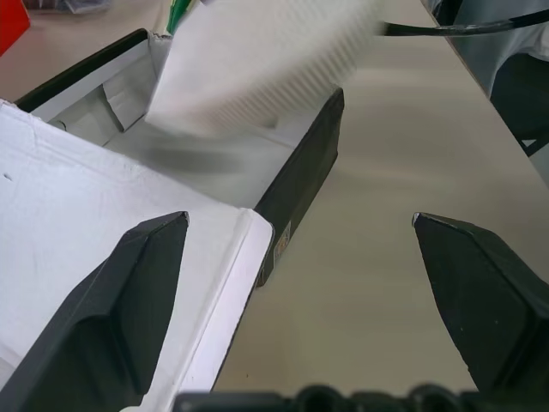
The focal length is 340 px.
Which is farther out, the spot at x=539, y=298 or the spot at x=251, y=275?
The spot at x=251, y=275

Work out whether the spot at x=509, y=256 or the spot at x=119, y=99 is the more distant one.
The spot at x=119, y=99

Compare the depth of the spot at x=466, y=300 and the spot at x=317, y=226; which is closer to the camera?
The spot at x=466, y=300

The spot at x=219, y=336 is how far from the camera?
13.4cm

